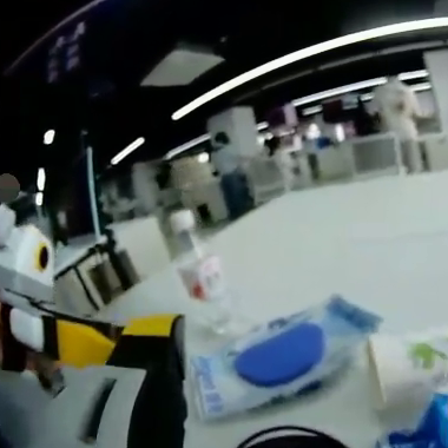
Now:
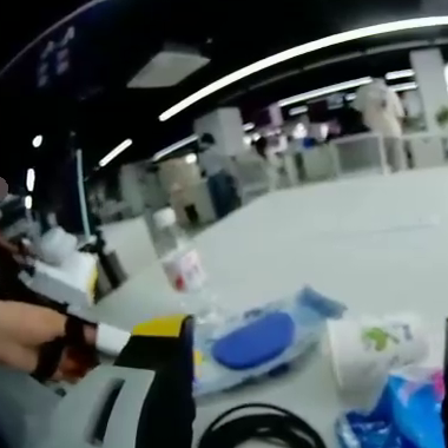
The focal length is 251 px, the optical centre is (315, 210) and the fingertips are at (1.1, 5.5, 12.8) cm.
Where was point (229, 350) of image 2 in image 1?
[254, 365]
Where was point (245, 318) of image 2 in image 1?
[270, 329]
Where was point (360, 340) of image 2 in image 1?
[407, 357]
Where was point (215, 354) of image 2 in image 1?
[238, 368]
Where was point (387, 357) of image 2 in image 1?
[433, 375]
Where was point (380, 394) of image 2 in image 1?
[424, 413]
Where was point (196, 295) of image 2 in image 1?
[216, 303]
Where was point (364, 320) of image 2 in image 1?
[409, 334]
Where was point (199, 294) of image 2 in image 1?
[220, 301]
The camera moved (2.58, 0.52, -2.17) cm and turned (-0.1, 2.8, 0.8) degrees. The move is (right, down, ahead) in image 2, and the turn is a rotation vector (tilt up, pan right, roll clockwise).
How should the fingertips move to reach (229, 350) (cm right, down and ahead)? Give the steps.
Same point in image 1: (254, 365)
Lens distortion: too large to triangulate
Estimated depth ≈ 25.1 cm
Right of the camera ≈ -10.3 cm
Down from the camera ≈ 16.7 cm
From the fingertips = (right, down, depth) - fingertips = (-10.3, 16.7, 25.1) - (1.1, 5.5, 12.8) = (-11.4, 11.2, 12.3) cm
Between the fingers? no
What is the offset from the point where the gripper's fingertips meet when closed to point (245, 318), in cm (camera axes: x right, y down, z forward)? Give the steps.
Same point in image 1: (270, 329)
Lens distortion: too large to triangulate
Estimated depth ≈ 31.5 cm
Right of the camera ≈ -9.7 cm
Down from the camera ≈ 15.1 cm
From the fingertips = (right, down, depth) - fingertips = (-9.7, 15.1, 31.5) - (1.1, 5.5, 12.8) = (-10.8, 9.6, 18.7) cm
Between the fingers? no
